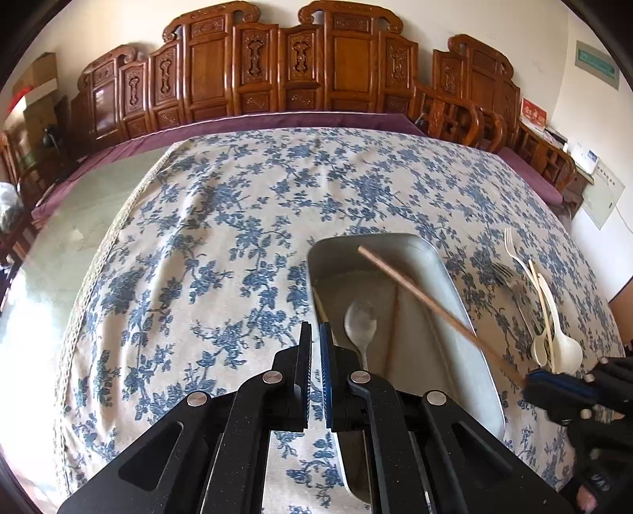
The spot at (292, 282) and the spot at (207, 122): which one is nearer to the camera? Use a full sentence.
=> Checking the spot at (292, 282) against the spot at (207, 122), the one with less depth is the spot at (292, 282).
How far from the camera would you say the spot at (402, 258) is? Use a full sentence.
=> From the viewpoint of this photo, the spot at (402, 258) is 23.8 centimeters away.
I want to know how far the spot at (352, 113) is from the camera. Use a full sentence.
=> The range from the camera to the spot at (352, 113) is 97.9 centimeters.
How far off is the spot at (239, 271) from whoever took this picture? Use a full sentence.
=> The spot at (239, 271) appears at a camera distance of 25.3 centimeters.
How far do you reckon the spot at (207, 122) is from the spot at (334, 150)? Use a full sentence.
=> In the real scene, the spot at (207, 122) and the spot at (334, 150) are separated by 86.1 centimeters, point to point.
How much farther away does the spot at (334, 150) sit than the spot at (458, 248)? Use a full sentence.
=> Compared with the spot at (458, 248), the spot at (334, 150) is farther from the lens by 15.3 centimeters.
